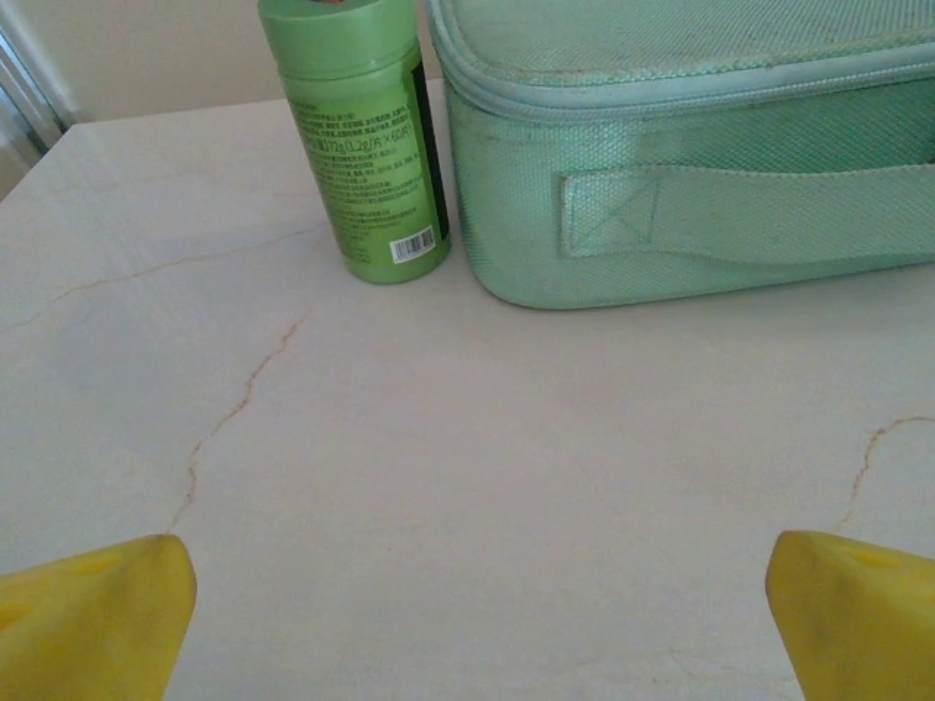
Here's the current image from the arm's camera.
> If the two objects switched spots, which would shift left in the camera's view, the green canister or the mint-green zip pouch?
the mint-green zip pouch
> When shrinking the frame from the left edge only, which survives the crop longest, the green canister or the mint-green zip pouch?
the mint-green zip pouch
